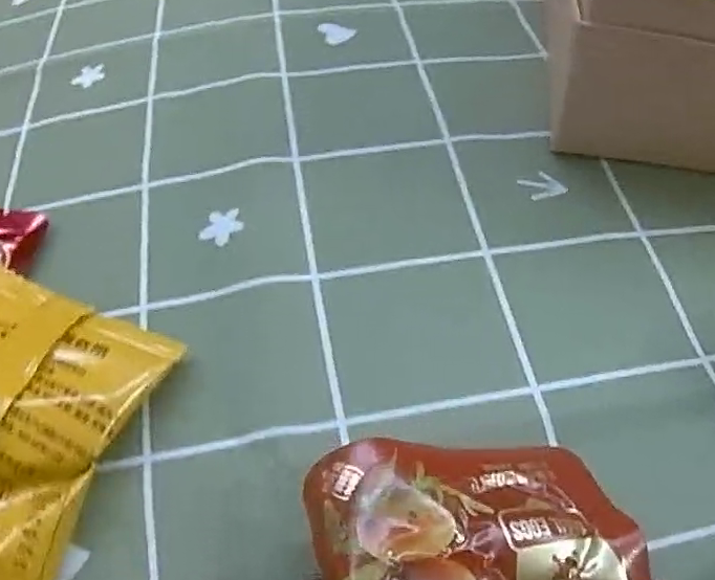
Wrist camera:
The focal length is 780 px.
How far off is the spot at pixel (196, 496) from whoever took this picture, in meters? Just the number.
0.180
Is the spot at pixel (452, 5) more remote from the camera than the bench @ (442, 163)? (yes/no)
yes
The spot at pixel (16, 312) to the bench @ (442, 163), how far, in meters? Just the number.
0.138
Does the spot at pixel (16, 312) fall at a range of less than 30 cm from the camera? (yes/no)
yes
